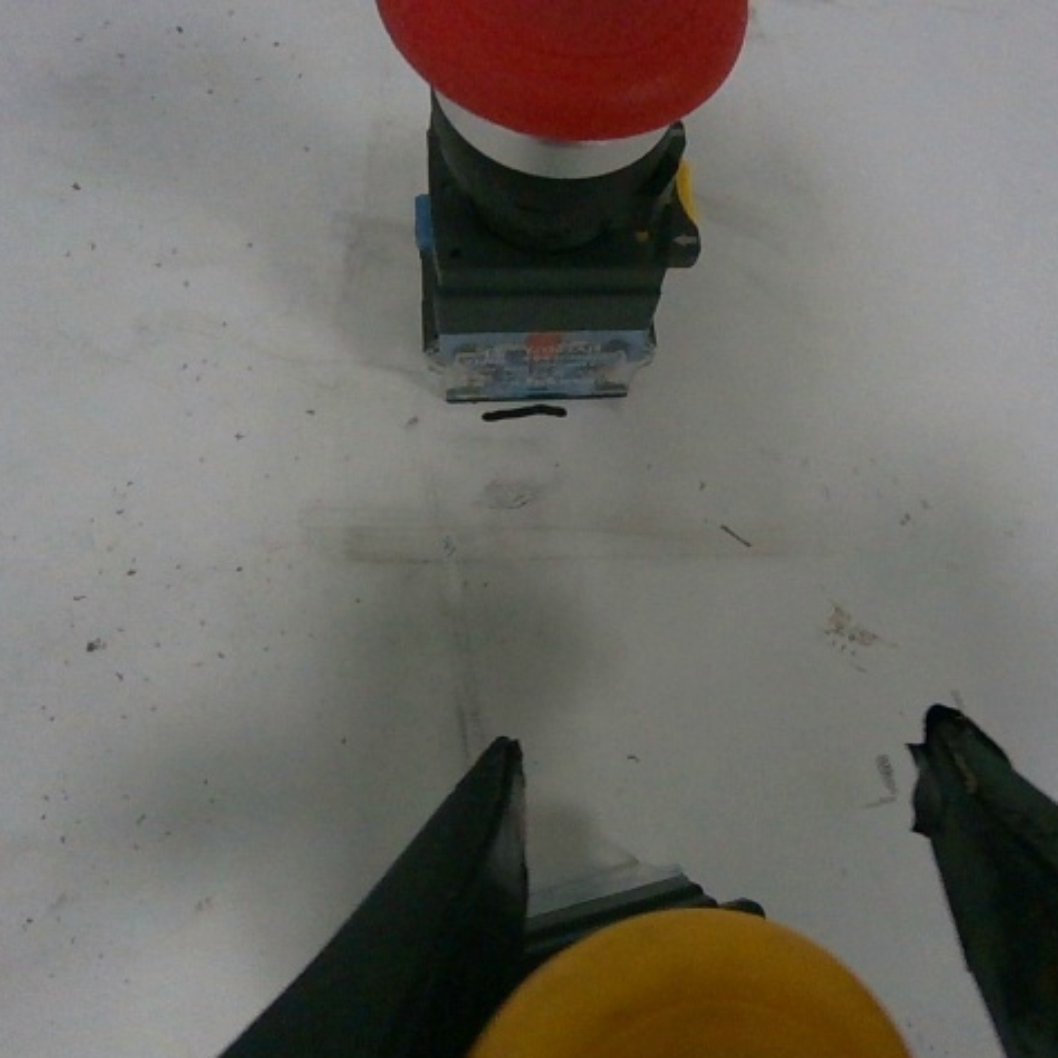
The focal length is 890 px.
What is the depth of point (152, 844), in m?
0.134
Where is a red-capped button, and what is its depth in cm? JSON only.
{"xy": [552, 68], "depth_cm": 8.9}
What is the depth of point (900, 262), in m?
0.181
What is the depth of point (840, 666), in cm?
15.6
